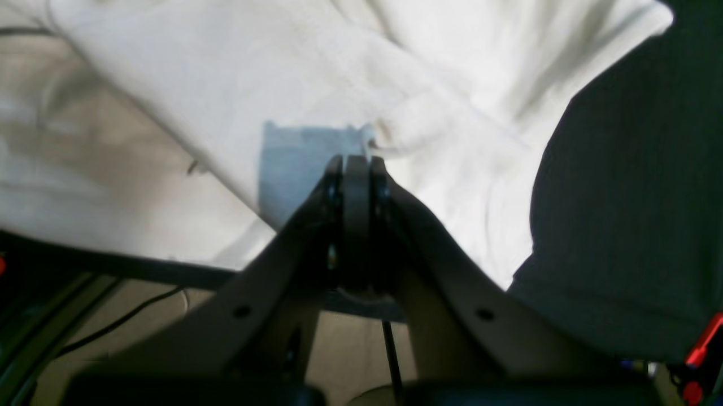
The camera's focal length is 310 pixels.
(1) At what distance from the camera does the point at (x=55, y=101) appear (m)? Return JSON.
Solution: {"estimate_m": 0.145}
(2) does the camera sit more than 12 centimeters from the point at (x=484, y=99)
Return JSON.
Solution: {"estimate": true}
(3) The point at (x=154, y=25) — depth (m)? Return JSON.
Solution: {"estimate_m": 0.130}
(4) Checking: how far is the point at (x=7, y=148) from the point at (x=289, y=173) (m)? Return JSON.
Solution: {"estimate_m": 0.147}
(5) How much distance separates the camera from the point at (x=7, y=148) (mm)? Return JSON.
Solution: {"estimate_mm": 154}
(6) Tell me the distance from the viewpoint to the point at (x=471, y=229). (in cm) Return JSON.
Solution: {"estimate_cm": 18.7}
